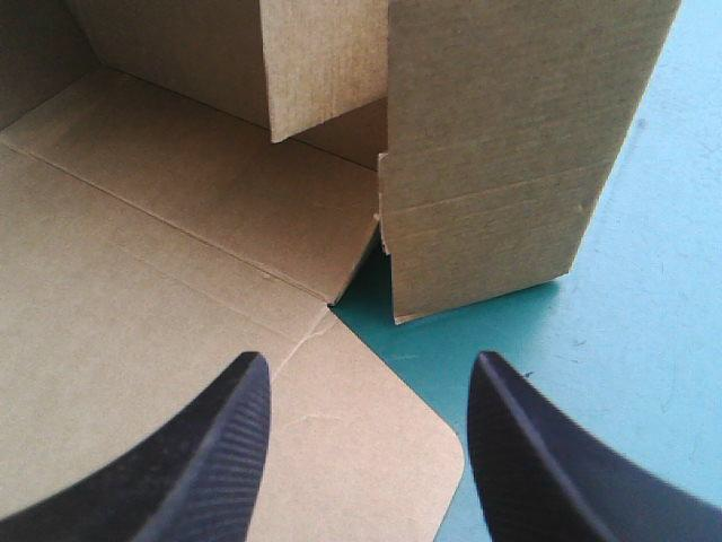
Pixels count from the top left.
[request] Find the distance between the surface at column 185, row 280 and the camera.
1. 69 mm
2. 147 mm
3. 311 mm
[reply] 3
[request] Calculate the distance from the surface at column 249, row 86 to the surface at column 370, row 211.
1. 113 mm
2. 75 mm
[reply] 1
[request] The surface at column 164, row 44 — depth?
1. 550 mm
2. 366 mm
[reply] 2
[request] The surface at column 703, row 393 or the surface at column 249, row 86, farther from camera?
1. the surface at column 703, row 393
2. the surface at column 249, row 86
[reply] 2
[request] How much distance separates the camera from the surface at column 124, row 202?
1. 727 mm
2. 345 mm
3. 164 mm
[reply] 2
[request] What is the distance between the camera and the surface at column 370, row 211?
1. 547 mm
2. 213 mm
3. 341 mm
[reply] 3
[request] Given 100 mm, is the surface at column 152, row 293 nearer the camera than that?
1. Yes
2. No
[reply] 2
